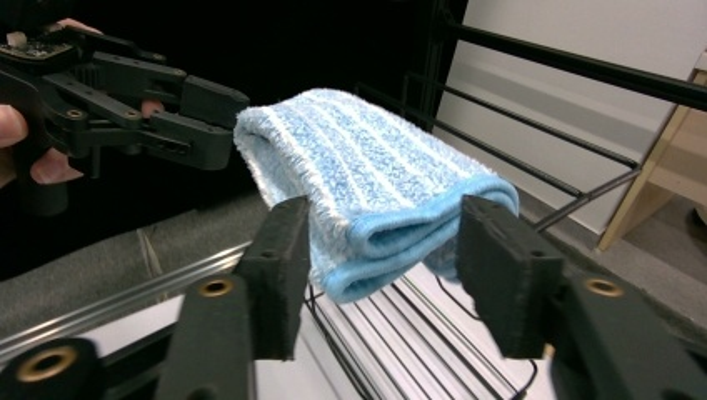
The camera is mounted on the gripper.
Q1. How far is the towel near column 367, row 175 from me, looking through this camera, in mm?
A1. 148 mm

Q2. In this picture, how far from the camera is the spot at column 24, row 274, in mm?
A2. 1256 mm

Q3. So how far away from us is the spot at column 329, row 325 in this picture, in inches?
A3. 16.3 in

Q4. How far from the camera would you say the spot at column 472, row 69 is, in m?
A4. 1.556 m

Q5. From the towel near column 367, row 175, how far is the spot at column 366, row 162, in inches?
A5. 0.6 in

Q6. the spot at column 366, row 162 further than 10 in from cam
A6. no

